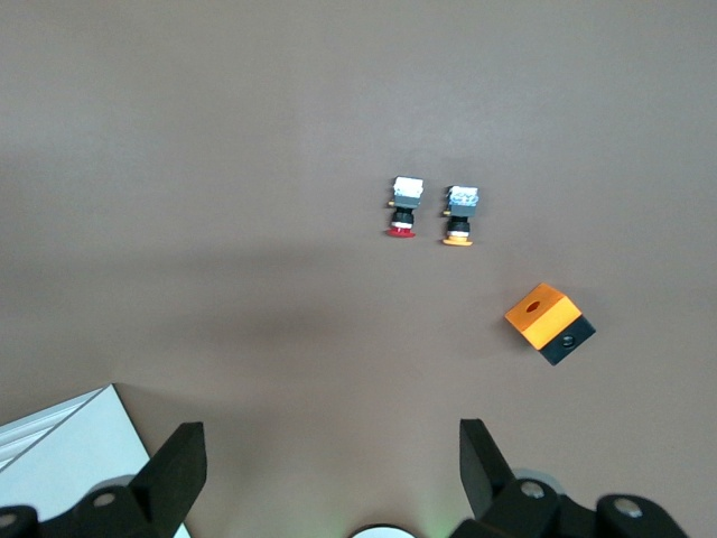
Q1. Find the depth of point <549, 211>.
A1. Around 59 centimeters.

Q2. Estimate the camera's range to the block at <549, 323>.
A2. Around 54 centimeters.

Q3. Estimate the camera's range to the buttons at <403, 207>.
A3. Around 57 centimeters.

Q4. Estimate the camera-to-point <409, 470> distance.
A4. Around 67 centimeters.

